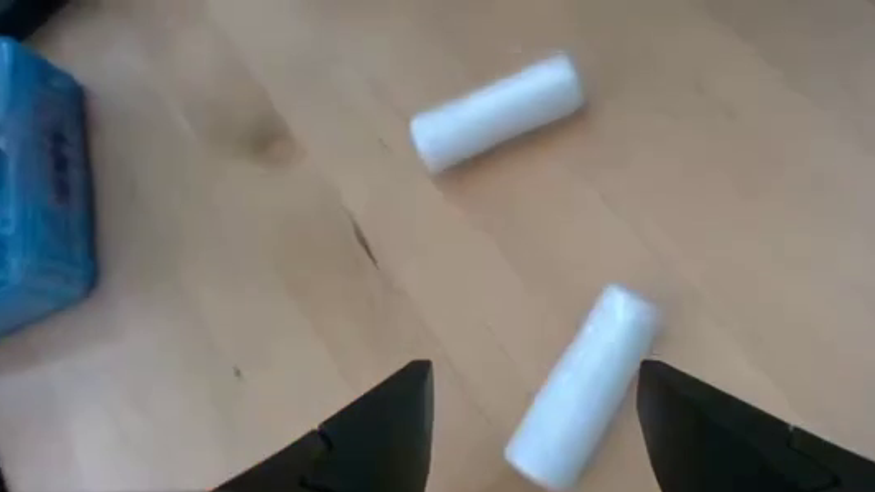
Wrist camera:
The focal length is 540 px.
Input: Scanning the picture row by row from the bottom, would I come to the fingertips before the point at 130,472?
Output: No.
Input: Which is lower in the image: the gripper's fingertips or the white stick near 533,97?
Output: In the image, the gripper's fingertips appear lower than the white stick near 533,97.
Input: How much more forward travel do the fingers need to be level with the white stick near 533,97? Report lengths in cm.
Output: In the pointing direction, the distance still to close between the jaws and the white stick near 533,97 is 14.6 centimetres.
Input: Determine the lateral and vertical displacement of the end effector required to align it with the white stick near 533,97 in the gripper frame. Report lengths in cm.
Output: To line the gripper up with the white stick near 533,97 in its own frame, it should move 0.6 centimetres to the right and 5.4 centimetres up.
